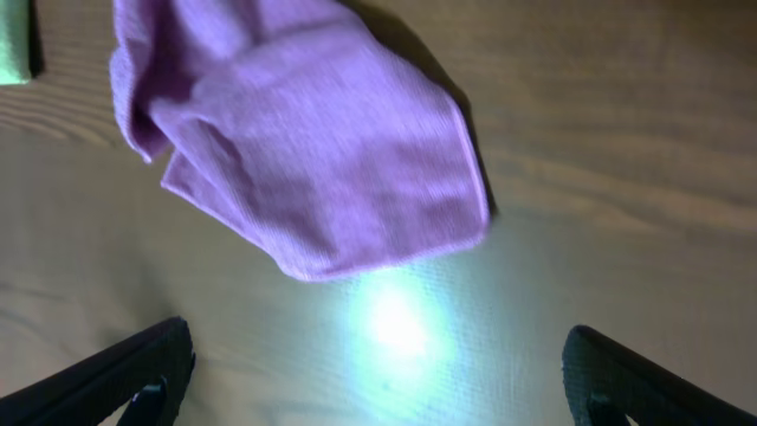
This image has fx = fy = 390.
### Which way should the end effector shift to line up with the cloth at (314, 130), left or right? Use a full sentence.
Compared with the jaws, the cloth at (314, 130) is off to the left.

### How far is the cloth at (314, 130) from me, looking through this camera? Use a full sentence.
In camera coordinates, the cloth at (314, 130) has a depth of 10.1 in.

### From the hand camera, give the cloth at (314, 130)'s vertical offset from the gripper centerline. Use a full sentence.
In the wrist view, the vertical jog that puts the tool tip in line with the cloth at (314, 130) is 0.5 in up.

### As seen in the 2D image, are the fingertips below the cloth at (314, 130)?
Yes.

